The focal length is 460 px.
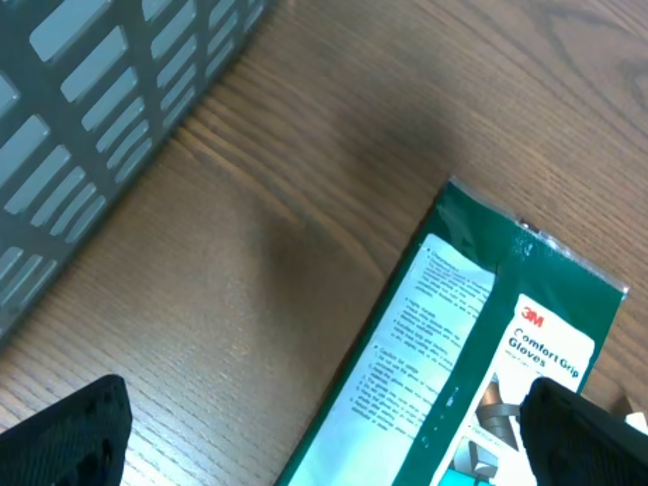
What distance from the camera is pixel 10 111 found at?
0.380 ft

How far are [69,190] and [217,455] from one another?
6.36 inches

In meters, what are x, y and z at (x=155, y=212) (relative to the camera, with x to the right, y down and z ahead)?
(-0.101, -0.018, 0.273)

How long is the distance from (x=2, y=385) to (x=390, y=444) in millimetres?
210

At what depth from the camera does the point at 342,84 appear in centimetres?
31.3

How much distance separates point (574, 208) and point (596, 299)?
0.217 feet

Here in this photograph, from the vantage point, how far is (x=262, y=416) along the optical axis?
258 mm

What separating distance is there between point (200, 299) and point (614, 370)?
0.894ft

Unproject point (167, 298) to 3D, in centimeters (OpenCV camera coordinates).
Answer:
(-9.0, 3.2, 26.4)

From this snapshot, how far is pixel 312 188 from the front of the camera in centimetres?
29.3

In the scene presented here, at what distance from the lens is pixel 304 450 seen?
0.804ft

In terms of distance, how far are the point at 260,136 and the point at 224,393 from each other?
159mm

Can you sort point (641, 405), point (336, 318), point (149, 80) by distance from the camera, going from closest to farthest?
point (149, 80), point (336, 318), point (641, 405)

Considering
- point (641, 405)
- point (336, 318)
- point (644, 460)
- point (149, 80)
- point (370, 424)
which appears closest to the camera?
point (644, 460)

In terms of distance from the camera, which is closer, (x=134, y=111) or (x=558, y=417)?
(x=558, y=417)

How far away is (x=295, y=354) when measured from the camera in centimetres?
26.9

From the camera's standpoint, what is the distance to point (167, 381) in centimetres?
25.4

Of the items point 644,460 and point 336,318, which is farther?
point 336,318

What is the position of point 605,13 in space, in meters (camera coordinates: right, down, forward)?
(0.229, -0.187, 0.368)

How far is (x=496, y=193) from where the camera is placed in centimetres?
31.5

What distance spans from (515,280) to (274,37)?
22.8 centimetres

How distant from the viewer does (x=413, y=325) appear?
26.9cm

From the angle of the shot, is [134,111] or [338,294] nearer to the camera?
[134,111]
